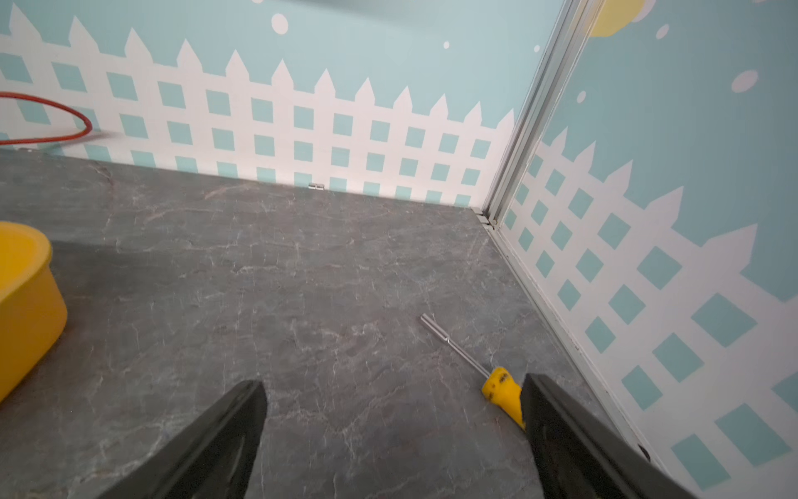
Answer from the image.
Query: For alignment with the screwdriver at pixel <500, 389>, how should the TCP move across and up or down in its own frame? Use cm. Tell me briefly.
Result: Move 8.5 cm to the right and 11.1 cm down.
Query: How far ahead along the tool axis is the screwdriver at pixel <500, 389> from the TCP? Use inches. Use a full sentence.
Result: Measured along the approach axis, the fingertips are short of the screwdriver at pixel <500, 389> by 3.5 in.
